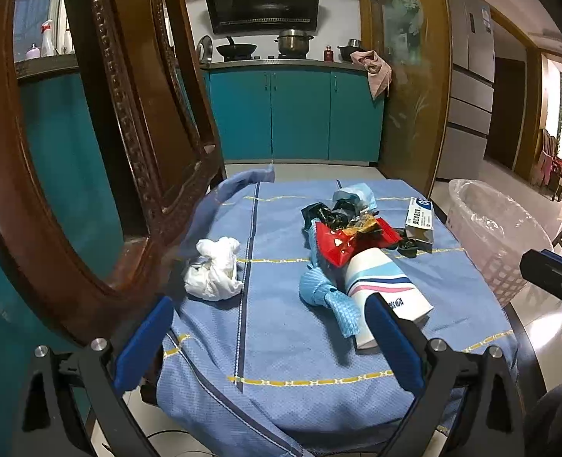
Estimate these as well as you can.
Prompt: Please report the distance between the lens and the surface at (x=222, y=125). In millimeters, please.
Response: 1568

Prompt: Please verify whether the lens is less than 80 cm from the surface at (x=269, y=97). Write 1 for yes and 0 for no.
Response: 0

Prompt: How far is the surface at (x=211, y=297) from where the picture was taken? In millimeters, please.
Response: 223

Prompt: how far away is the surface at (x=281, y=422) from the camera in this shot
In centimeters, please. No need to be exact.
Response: 14

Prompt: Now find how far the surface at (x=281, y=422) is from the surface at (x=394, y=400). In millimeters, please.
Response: 95

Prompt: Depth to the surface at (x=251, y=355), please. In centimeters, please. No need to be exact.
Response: 19

